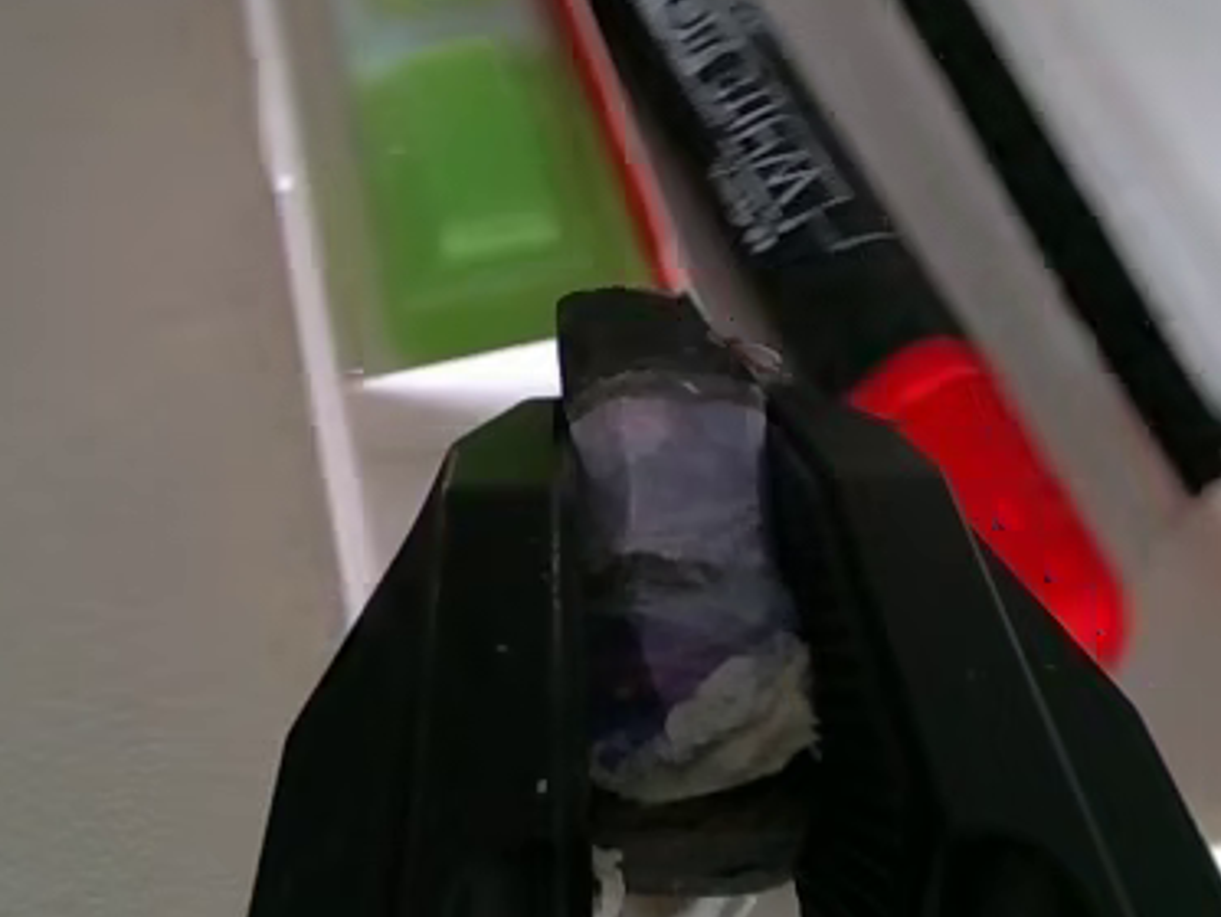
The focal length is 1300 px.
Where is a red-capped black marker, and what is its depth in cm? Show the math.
Pixel: (852, 302)
Opposite edges: (756, 291), (883, 210)
Size in pixels = √((883 − 756)² + (291 − 210)²) = 151 px
Physical size ≈ 1.6 cm
Distance = focal length × physical size ÷ size in pixels = 1300 × 1.6 ÷ 151 = 13.8 cm
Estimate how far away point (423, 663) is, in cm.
6.5
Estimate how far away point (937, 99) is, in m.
0.164
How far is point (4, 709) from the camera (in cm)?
13.4
